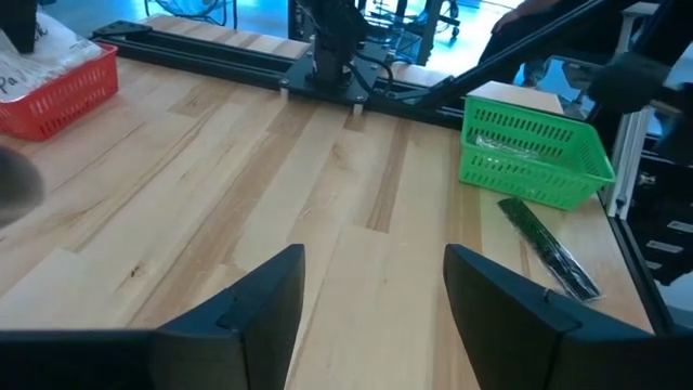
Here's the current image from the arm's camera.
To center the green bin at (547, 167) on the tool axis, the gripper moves 19 centimetres to the right and 4 centimetres down.
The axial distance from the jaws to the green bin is 25 centimetres.
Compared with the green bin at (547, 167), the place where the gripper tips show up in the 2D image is lower.
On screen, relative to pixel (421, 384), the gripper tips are higher.
